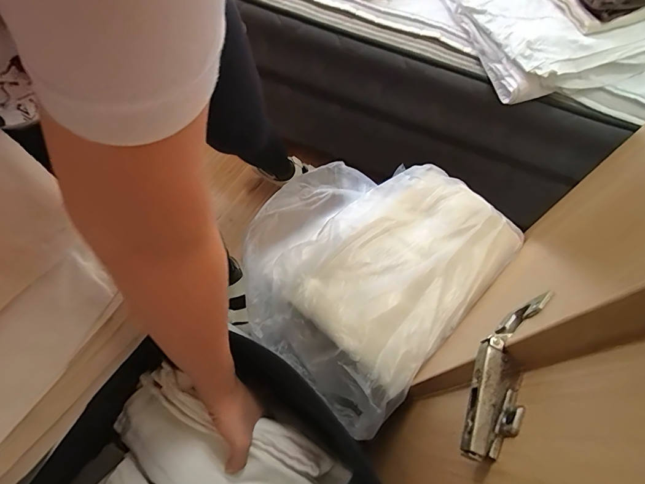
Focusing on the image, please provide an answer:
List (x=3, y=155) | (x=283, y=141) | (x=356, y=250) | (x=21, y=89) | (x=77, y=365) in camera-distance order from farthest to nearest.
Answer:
1. (x=283, y=141)
2. (x=356, y=250)
3. (x=77, y=365)
4. (x=3, y=155)
5. (x=21, y=89)

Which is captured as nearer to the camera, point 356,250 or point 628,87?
point 356,250

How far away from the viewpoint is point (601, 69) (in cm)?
74.8

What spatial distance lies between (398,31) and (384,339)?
69.6cm

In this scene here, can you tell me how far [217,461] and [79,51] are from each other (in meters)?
0.430

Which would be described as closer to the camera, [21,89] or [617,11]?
[21,89]

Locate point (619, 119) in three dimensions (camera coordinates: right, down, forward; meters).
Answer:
(0.592, -0.244, 0.762)

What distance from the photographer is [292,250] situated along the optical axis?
53.4 centimetres

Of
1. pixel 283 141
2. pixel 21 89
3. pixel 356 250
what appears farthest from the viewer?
pixel 283 141

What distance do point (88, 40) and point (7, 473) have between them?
0.331 meters

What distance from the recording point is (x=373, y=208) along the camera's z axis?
0.580 metres

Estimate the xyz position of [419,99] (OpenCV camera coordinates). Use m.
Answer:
(0.231, -0.338, 0.907)

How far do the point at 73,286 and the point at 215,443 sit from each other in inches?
9.16

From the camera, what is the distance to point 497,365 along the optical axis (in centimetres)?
23.9

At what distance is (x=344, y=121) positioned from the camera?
1038mm

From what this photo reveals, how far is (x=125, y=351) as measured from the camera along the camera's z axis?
0.356 meters

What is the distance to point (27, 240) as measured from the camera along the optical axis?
264 millimetres

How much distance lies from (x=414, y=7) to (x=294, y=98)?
367mm

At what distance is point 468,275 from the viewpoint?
0.534m

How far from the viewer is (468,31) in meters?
0.806

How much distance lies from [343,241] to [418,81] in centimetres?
51.8

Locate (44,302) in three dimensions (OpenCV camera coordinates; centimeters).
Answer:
(-22.2, 4.8, 30.6)

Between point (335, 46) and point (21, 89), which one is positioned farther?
point (335, 46)
